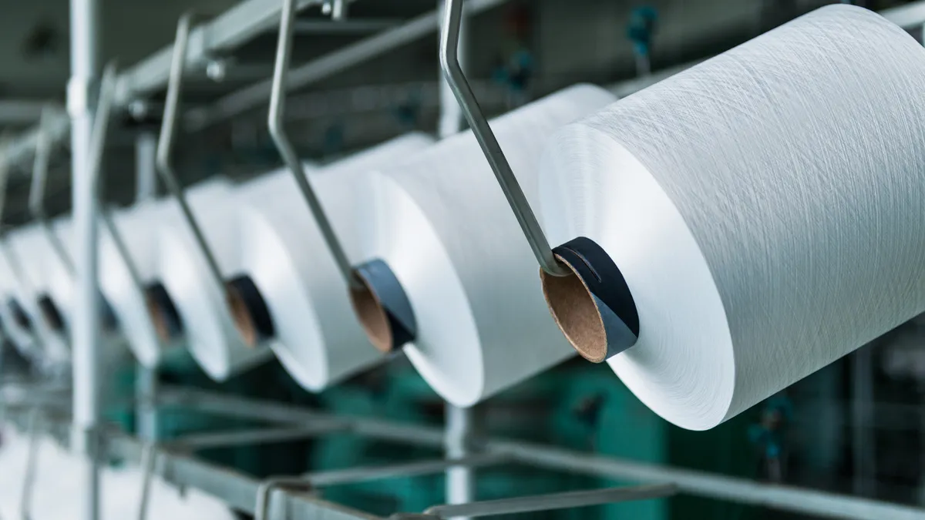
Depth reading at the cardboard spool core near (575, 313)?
about 96.5 cm
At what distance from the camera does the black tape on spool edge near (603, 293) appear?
about 94.0 cm
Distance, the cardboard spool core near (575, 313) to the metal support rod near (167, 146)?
about 57.3 cm
